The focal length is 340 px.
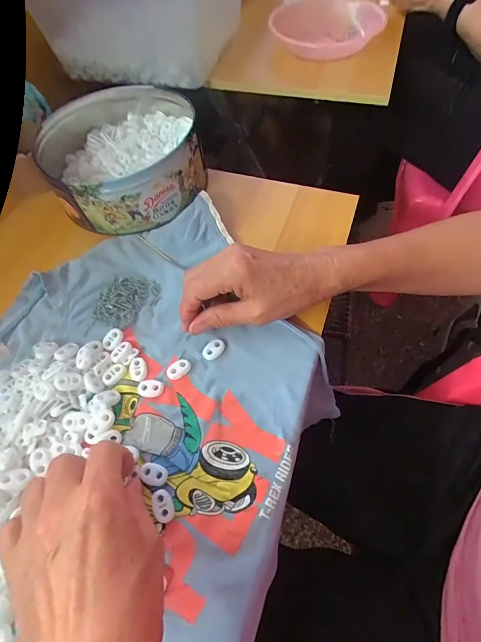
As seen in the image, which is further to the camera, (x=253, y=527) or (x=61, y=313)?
(x=61, y=313)

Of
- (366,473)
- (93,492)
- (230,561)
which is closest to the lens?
(93,492)

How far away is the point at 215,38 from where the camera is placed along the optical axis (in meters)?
0.62

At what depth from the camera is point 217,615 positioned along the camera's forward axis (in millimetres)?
227

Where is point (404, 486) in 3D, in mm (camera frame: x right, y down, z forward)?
(190, 192, 397)

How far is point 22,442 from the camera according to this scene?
0.898ft

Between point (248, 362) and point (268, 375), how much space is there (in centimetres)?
2.3

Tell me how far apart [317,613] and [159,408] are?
0.796 feet

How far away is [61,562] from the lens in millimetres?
173

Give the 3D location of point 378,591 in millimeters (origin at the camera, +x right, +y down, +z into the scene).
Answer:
(134, 263, 332)

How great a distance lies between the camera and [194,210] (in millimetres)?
398

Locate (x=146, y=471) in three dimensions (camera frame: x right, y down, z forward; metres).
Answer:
(-0.074, 0.119, 0.270)

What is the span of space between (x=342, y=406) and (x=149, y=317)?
288 millimetres

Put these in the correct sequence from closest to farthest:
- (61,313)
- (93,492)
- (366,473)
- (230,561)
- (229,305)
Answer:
(93,492) < (230,561) < (229,305) < (61,313) < (366,473)

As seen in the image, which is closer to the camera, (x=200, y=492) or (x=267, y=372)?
(x=200, y=492)

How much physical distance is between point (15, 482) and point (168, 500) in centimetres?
11.5

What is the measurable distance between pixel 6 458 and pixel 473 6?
31.79 inches

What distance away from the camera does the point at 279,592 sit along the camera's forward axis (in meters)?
0.33

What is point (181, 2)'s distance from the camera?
565 mm

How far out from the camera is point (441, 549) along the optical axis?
0.35 metres

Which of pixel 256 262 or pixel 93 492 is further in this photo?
pixel 256 262

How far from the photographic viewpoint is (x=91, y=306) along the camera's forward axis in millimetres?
353

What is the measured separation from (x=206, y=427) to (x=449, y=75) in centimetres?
77.7
